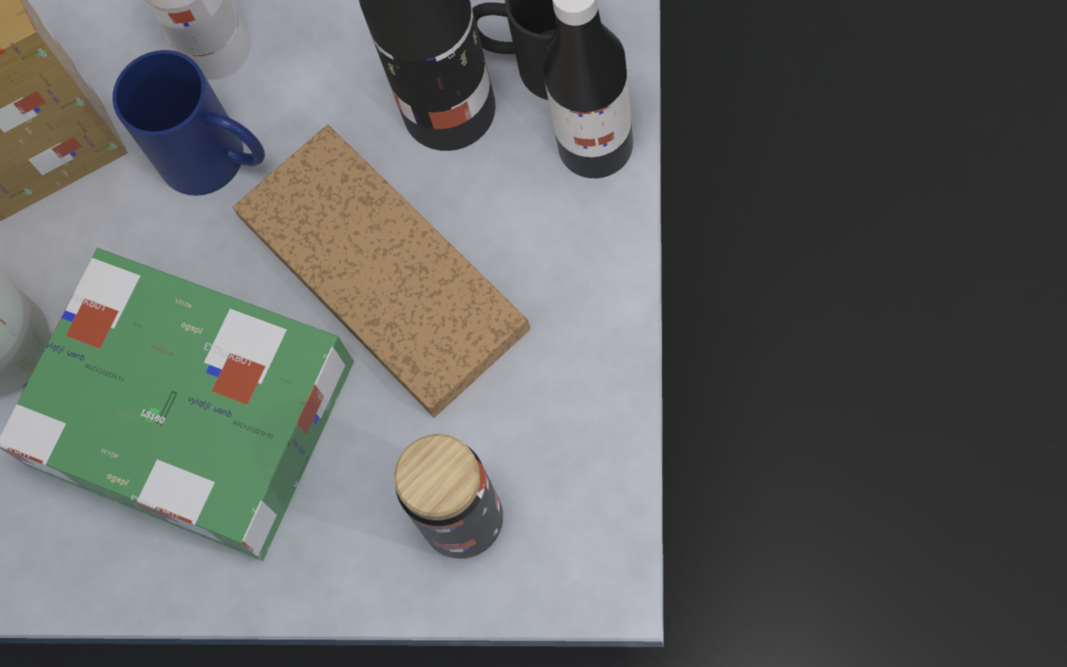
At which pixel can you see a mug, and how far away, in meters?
[195, 142], 1.267 meters

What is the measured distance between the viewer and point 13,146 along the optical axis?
4.183ft

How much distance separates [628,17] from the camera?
135.9cm

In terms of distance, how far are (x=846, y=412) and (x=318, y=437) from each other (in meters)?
0.830

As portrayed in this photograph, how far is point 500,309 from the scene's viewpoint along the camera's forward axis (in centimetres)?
126.0

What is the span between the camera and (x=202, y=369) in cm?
122.7

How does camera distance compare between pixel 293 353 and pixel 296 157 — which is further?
pixel 296 157

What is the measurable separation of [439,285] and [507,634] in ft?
0.879

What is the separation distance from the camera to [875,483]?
6.159ft

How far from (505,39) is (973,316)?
2.652 feet

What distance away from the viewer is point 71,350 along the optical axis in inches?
48.89

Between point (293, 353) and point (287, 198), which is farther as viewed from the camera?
point (287, 198)

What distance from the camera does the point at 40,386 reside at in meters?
1.235

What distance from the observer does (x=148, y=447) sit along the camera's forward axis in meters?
1.211

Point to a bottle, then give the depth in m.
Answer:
[588, 91], 1.180 m

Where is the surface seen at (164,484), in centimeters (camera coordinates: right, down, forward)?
(-26.5, 10.9, 120.0)

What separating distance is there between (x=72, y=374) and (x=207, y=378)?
0.103 m

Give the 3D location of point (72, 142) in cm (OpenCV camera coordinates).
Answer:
(-36.2, -15.0, 130.9)
